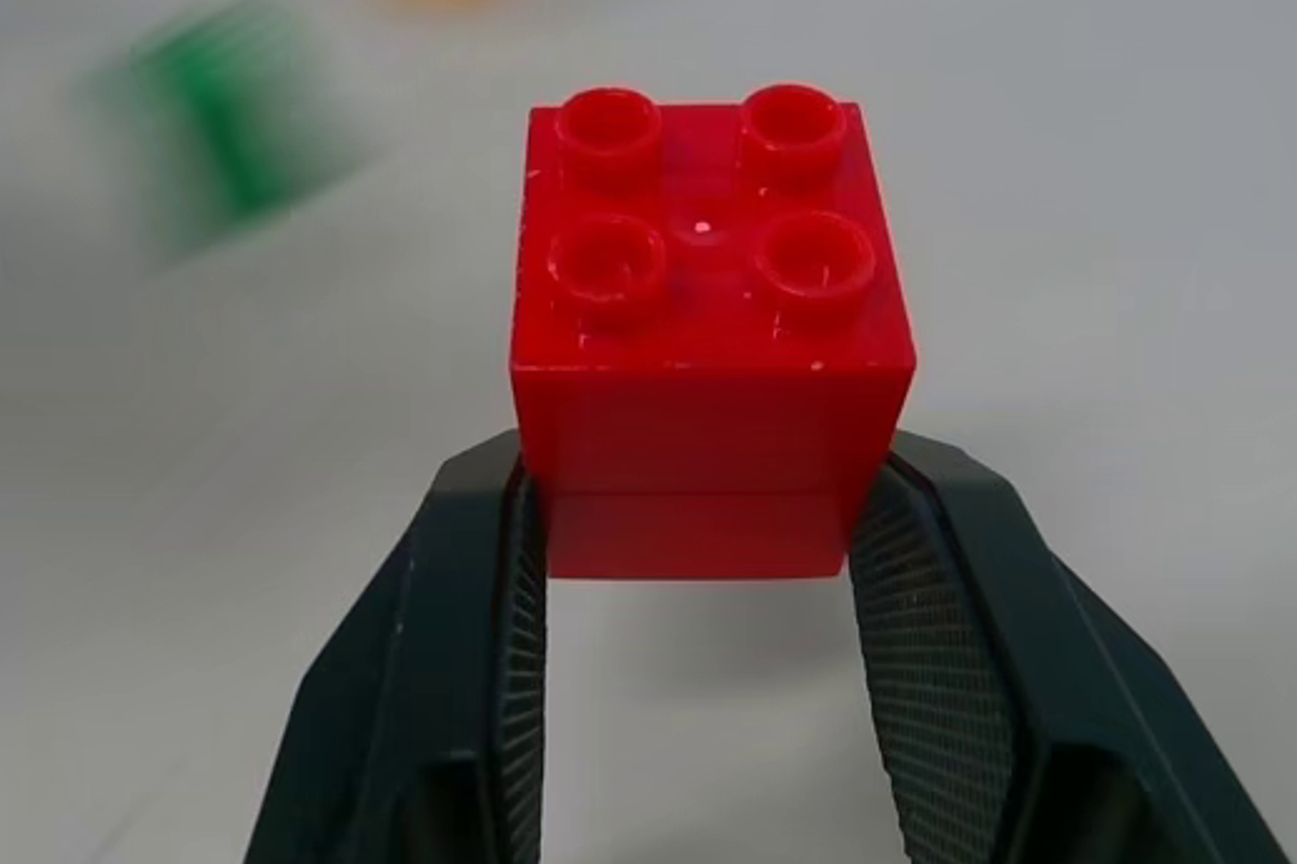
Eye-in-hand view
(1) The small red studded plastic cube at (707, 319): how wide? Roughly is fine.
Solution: about 3 centimetres
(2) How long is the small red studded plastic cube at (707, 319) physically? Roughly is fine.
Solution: about 5 centimetres
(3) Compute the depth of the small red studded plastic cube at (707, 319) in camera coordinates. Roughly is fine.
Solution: about 8 centimetres
